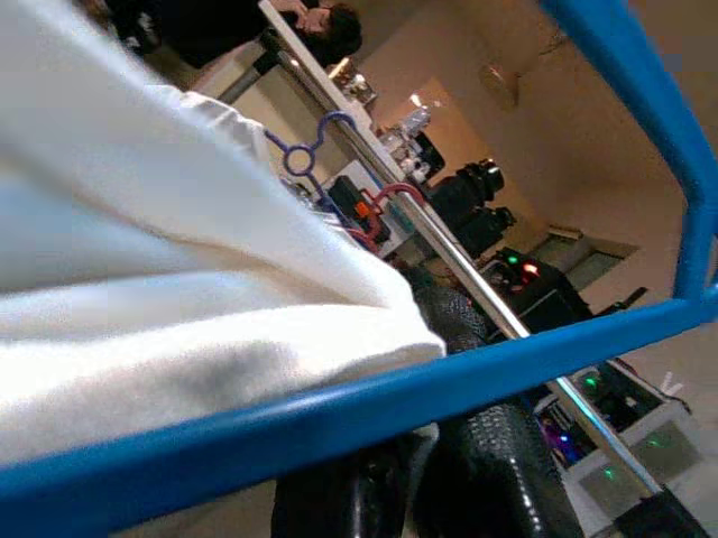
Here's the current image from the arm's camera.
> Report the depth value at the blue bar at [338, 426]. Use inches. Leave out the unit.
2.2
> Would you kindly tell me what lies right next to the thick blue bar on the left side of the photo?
A piece of white fabric is right next to the blue bar.
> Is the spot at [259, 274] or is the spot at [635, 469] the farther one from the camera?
spot at [635, 469]
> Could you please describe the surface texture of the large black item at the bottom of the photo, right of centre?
It has a shiny, bumpy texture with many small raised spots.
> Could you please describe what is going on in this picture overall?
This is a tilted indoor view with a large blue hanger-like frame and pale fabric close to the camera. Behind them are a shiny metal rail, some black items and equipment with small glowing lights. A person with dark hair is partly visible near the top.
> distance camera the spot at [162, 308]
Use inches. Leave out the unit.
2.5
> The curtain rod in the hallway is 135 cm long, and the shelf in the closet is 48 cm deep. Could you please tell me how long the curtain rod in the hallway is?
135 cm
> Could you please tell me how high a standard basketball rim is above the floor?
10 feet (about 3.05 m)
